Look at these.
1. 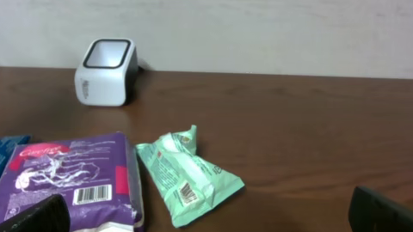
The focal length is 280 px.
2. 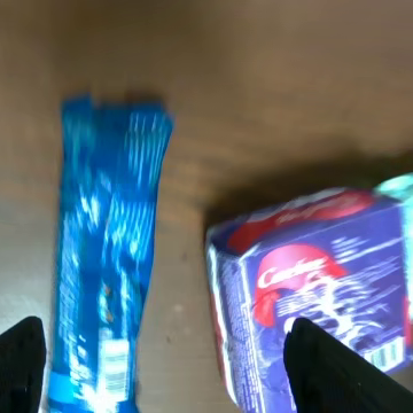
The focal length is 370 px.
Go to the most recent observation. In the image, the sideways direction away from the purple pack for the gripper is left.
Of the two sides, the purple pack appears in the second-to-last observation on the left.
